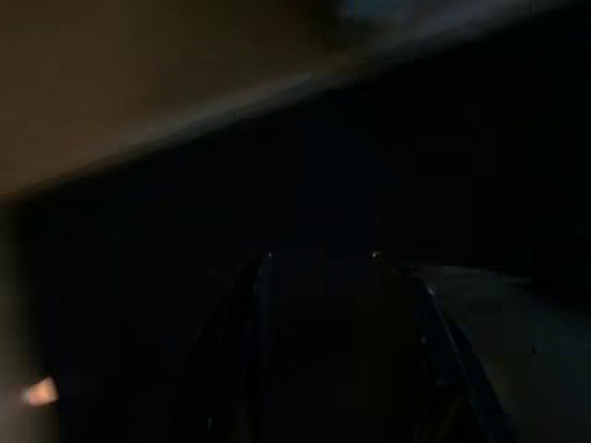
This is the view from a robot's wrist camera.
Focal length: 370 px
[INFO] viewer distance to the spot at pixel [414, 322]: 3.1 in
[INFO] Distance (the spot at pixel [440, 369], the spot at pixel [420, 324]): 0.4 in
[INFO] spatial distance the spot at pixel [414, 322] to the spot at pixel [247, 334]: 1.4 in
[INFO] depth to the spot at pixel [420, 324]: 3.1 in
[INFO] camera depth of the spot at pixel [433, 312]: 3.2 in
